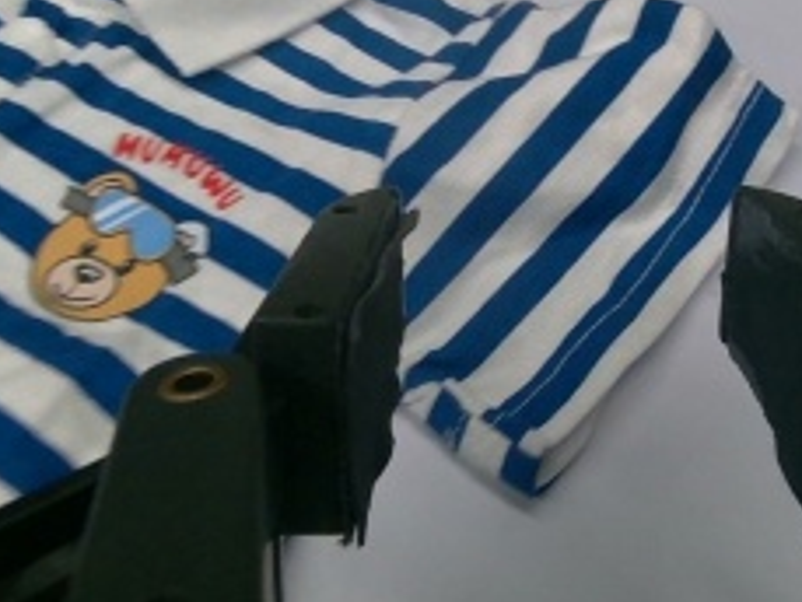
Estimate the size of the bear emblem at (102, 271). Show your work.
Real size ≈ 2.9 cm
Edge pixels: (71, 316), (149, 205)
Size in the image = √((149 − 71)² + (316 − 205)²) = 136 px
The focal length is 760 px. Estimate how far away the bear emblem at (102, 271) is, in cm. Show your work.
Distance from the camera = focal length × real size ÷ size in the image = 760 × 2.9 ÷ 136 = 16.2 cm
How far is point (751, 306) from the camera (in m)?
0.087
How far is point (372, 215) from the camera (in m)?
0.093
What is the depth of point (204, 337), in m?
0.151
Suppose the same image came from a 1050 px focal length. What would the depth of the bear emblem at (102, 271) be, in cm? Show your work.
Distance from the camera = focal length × real size ÷ size in the image = 1050 × 2.9 ÷ 136 = 22.4 cm
